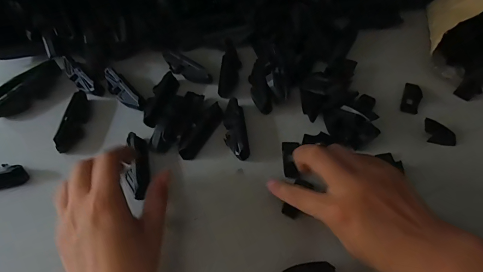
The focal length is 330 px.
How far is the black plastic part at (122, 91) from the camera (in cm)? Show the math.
Opposite edges: (104, 70), (142, 110)
Physical size ≈ 6.4 cm
Size in the image = √((142 − 104)² + (110 − 70)²) = 55 px
Depth = focal length × physical size / size in the image = 330 × 6.4 / 55 = 38.4 cm
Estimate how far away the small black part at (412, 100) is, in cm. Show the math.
Opposite edges: (415, 84), (408, 113)
Physical size ≈ 3.4 cm
Size in the image = √((415 − 408)² + (113 − 84)²) = 30 px
Depth = focal length × physical size / size in the image = 330 × 3.4 / 30 = 37.4 cm
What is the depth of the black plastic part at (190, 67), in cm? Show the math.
Opposite edges: (162, 53), (211, 81)
Physical size ≈ 7.0 cm
Size in the image = √((211 − 162)² + (81 − 53)²) = 56 px
Depth = focal length × physical size / size in the image = 330 × 7.0 / 56 = 41.2 cm
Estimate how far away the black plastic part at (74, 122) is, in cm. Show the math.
Opposite edges: (85, 93), (60, 153)
Physical size ≈ 7.2 cm
Size in the image = √((85 − 60)² + (153 − 93)²) = 65 px
Depth = focal length × physical size / size in the image = 330 × 7.2 / 65 = 36.6 cm
